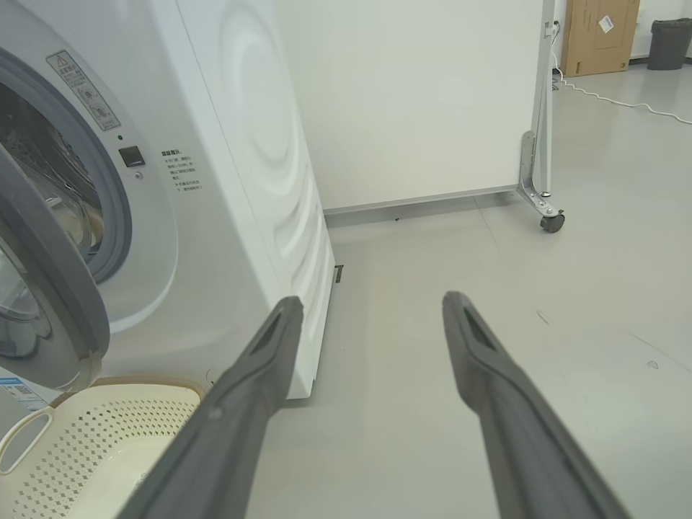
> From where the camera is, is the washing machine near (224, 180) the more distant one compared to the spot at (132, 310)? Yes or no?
No.
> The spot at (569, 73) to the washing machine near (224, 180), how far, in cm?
276.0 cm.
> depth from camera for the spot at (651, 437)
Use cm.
46.9 cm.
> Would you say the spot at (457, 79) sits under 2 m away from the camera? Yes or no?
Yes.
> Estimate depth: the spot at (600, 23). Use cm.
211.7 cm.
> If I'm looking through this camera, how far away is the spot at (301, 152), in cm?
73.6 cm.
